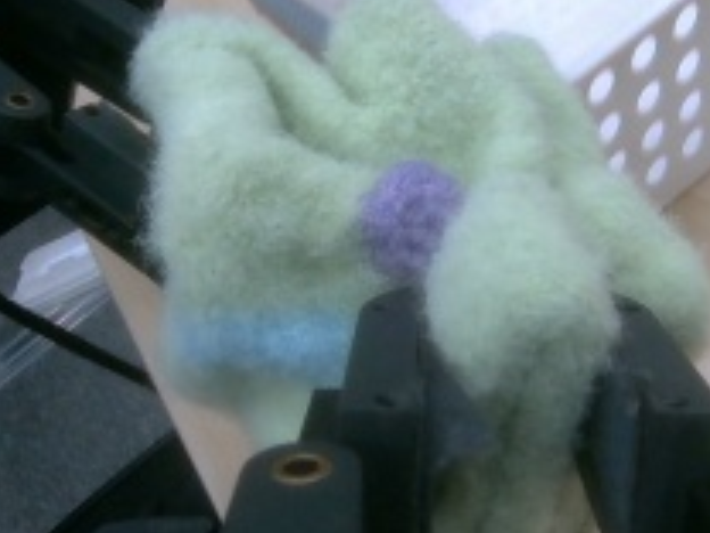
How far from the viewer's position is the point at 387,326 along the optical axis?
8.8cm

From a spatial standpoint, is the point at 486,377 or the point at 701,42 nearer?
the point at 486,377

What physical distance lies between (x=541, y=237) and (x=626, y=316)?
0.055ft

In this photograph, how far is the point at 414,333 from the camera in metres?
0.09

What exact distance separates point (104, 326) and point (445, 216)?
4.385 ft

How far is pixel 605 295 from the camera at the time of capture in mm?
82

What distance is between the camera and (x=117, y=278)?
34.9 centimetres

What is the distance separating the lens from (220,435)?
0.27 m

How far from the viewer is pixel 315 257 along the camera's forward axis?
9.9 cm

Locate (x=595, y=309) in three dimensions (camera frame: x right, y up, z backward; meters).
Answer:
(0.027, -0.005, -0.079)

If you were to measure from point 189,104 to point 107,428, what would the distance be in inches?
47.78

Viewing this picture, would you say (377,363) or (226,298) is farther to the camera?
(226,298)

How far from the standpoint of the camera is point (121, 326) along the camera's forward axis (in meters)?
1.31

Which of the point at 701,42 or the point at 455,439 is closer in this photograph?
the point at 455,439

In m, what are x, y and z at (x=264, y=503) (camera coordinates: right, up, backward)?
(-0.008, -0.020, -0.063)

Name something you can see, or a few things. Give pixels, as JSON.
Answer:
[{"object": "pale blue cuff band", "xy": [264, 339]}]

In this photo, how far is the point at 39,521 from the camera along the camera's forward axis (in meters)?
1.17

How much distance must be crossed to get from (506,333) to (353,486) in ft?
0.08
